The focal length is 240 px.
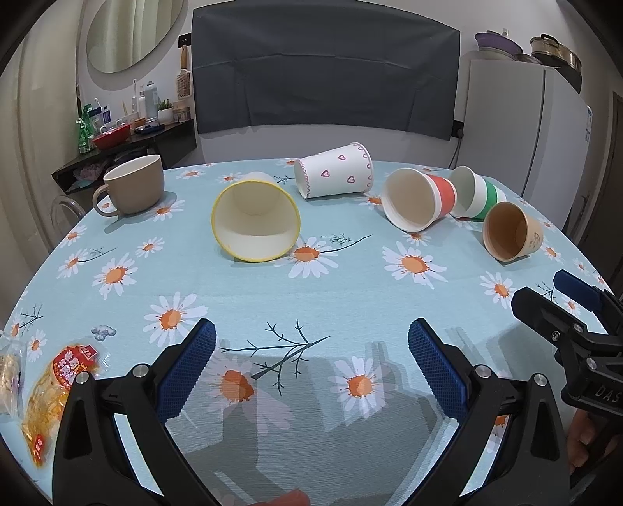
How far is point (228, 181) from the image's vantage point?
1.210ft

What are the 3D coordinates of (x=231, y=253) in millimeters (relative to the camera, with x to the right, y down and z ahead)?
(-70, 0, 204)

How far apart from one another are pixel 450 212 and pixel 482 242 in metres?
0.069

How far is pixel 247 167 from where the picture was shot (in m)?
0.423

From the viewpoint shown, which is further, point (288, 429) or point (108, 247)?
point (108, 247)

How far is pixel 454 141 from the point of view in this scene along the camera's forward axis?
36.73 inches

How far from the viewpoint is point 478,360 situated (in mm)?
132

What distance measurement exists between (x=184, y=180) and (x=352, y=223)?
0.316 metres

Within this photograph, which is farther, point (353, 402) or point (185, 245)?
point (185, 245)

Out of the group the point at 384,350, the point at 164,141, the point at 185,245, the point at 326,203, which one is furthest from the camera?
the point at 164,141

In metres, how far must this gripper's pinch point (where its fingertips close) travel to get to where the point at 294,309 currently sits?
0.044

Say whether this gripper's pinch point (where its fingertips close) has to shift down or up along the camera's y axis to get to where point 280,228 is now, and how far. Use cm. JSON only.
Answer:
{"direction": "up", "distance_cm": 5.8}

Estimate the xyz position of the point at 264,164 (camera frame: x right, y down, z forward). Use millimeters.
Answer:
(-89, -172, 435)

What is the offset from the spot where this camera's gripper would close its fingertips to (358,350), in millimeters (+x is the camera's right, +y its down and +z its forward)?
(32, 29, 16)

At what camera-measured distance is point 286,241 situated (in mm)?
217

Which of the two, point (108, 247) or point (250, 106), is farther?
point (250, 106)

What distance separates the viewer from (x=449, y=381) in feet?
0.208

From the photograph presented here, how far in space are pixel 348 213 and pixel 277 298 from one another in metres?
0.155

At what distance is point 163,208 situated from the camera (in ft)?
0.977

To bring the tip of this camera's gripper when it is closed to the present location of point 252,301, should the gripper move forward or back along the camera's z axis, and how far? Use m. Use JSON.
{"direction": "forward", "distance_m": 0.046}

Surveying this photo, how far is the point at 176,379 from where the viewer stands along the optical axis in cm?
6.6

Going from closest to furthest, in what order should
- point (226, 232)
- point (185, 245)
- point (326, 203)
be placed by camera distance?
point (226, 232), point (185, 245), point (326, 203)

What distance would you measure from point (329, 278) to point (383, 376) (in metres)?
0.094

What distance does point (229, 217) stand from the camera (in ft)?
0.657

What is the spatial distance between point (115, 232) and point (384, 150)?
3.368 ft

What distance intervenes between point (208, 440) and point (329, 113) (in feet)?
3.341

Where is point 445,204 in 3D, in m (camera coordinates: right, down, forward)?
(0.157, -0.058, 0.243)
